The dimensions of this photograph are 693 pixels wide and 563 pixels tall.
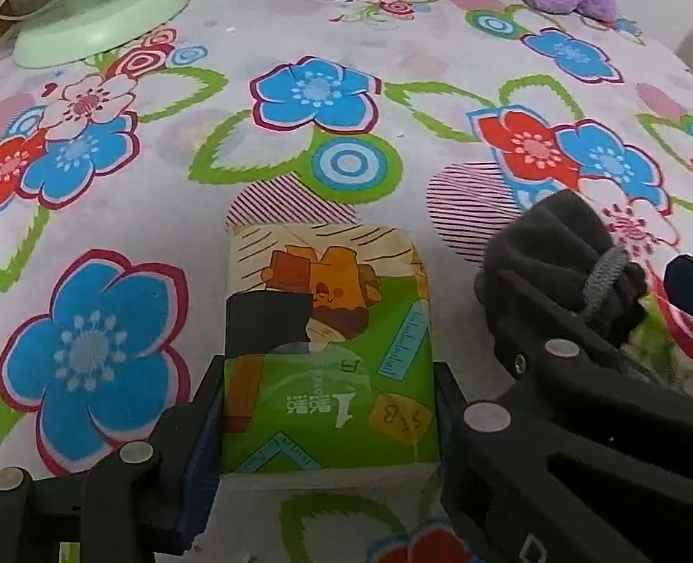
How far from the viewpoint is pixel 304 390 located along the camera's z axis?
102mm

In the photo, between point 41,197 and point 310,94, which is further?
point 310,94

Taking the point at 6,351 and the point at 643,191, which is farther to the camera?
the point at 643,191

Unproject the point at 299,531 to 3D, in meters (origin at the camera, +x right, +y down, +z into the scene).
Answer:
(-0.013, 0.074, 0.118)

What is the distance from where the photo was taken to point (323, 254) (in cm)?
12.5

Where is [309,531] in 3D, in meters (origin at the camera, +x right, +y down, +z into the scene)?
(-0.010, 0.074, 0.118)

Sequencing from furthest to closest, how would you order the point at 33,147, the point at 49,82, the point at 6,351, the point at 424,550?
the point at 49,82
the point at 33,147
the point at 6,351
the point at 424,550

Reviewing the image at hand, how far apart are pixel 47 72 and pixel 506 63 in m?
0.344

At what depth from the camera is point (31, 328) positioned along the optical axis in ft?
0.487

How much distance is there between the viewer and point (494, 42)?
0.289 metres

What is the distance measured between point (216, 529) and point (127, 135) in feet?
0.655

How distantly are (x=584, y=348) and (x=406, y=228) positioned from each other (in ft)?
0.346

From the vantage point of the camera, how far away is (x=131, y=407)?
5.35 inches

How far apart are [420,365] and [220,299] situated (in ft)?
0.277

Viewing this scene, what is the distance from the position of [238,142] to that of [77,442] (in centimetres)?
15.6

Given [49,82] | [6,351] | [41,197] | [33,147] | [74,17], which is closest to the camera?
[6,351]

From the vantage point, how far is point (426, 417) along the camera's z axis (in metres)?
0.101

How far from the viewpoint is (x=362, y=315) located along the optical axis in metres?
0.117

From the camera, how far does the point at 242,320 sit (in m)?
0.111

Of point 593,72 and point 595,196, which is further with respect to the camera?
point 593,72

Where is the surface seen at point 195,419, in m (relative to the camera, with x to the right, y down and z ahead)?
(-0.031, 0.029, 0.088)

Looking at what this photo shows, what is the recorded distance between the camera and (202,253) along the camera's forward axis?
172 millimetres

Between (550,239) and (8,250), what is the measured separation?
23.0 cm
